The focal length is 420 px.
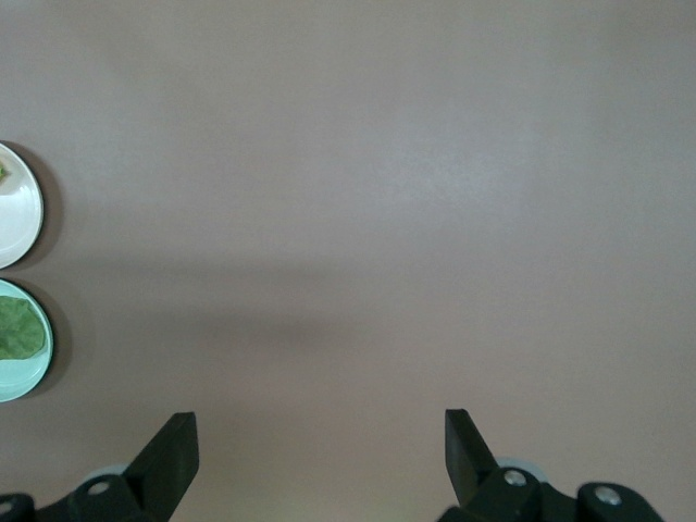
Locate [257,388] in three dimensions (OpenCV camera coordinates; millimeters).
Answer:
(-146, 196, 655)

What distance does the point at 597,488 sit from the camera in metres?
0.098

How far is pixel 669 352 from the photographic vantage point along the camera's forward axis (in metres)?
0.624

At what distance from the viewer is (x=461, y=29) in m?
0.583

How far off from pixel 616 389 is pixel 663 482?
168 mm

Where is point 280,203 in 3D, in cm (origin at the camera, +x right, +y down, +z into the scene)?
(-10.4, -8.7, 62.1)

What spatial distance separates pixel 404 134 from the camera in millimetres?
603

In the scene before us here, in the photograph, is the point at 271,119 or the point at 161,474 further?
the point at 271,119

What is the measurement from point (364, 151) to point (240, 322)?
0.316m

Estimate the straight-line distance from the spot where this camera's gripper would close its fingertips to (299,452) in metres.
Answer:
0.559

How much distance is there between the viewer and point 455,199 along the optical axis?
0.610 m

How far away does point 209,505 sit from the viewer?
679 millimetres

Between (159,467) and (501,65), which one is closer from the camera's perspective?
(159,467)

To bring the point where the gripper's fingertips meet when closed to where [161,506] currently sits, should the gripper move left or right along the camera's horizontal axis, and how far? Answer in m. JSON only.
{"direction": "left", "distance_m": 0.044}

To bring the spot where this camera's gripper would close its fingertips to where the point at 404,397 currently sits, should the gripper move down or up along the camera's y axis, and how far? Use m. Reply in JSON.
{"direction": "down", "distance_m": 0.148}

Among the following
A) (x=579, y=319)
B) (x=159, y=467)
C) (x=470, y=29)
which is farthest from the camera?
(x=579, y=319)

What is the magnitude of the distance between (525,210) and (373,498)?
1.658ft

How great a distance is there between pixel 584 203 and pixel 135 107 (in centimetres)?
66.9

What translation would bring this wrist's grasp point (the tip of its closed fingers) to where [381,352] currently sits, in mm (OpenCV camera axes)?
(57, 77, 477)

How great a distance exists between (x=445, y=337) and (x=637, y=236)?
31.5cm

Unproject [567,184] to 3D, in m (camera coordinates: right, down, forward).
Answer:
(0.311, -0.113, 0.602)

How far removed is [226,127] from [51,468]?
62.0 cm

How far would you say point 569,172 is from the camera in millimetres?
600

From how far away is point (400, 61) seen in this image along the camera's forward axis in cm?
59.1

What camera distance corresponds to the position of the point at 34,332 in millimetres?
640

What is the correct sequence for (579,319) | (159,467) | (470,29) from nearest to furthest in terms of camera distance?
1. (159,467)
2. (470,29)
3. (579,319)

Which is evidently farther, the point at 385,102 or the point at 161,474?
the point at 385,102
